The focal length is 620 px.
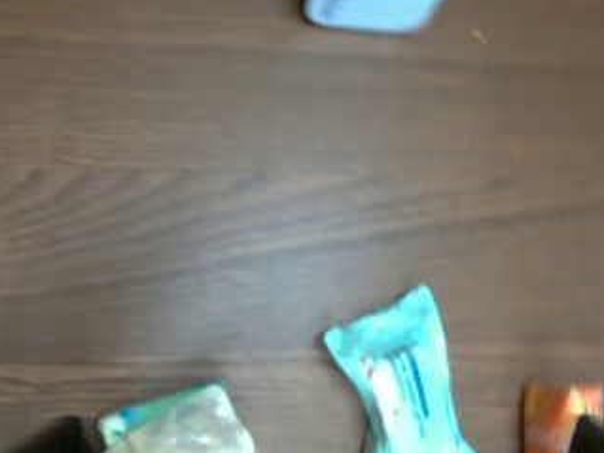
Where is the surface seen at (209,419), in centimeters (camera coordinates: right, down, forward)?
(-5.4, 11.2, 35.5)

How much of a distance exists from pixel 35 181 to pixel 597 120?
0.417 meters

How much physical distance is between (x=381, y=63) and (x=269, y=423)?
0.872 ft

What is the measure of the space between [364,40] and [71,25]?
0.674 feet

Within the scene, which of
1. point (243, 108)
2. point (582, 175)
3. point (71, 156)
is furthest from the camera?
point (582, 175)

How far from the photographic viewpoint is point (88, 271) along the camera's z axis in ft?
1.266

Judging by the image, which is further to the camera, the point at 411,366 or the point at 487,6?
the point at 487,6

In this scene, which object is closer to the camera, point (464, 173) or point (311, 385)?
point (311, 385)

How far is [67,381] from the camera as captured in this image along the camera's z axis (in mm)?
371

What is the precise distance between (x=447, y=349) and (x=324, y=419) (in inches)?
3.88

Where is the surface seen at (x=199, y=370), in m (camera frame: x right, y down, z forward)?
(-0.065, 0.091, 0.389)

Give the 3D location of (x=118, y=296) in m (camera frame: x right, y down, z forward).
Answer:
(-0.116, 0.044, 0.387)

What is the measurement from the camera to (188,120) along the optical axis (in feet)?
1.368

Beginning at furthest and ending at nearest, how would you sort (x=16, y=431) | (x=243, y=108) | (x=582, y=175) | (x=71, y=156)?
(x=582, y=175), (x=243, y=108), (x=71, y=156), (x=16, y=431)

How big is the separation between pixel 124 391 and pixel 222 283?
0.296 feet

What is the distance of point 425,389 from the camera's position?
38.2cm

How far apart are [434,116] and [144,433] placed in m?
0.293

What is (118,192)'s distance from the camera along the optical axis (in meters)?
0.399

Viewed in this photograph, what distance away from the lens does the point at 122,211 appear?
397 millimetres

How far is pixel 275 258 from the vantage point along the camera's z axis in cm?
41.2

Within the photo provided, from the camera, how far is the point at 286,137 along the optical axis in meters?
0.429

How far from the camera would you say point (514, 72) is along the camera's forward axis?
476 mm

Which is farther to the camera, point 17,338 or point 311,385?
point 311,385
